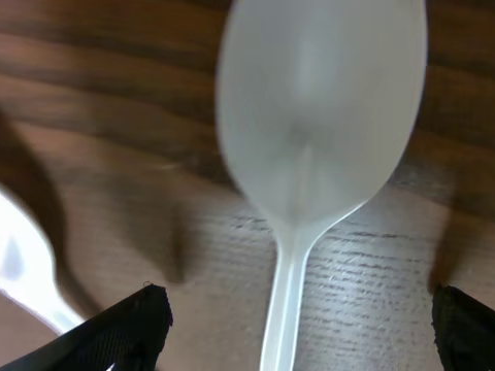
1. Turning the photo upside down by spinning it 180 degrees, on which side would the white plastic utensil at column 8, row 253 appear, right or left?
1. right
2. left
1.
2. If this image were shown on a transparent display and viewed from its front, is the white plastic utensil at column 8, row 253 to the left or right of the spoon at column 325, row 57?
1. right
2. left
2.
3. Which half of the picture (right or left) would you mask so that the spoon at column 325, row 57 stays visible?
1. left
2. right
1.
